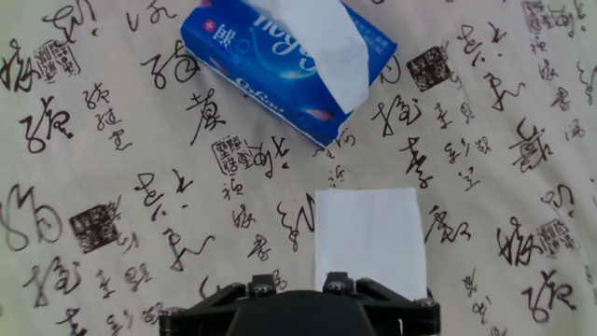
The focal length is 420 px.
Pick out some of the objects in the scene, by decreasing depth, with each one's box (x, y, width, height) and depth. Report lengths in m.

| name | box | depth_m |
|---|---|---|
| white paper sheet | [315, 188, 111, 112] | 0.345 |
| blue tissue pack | [180, 0, 217, 148] | 0.299 |
| white paper sheet | [244, 0, 125, 113] | 0.285 |

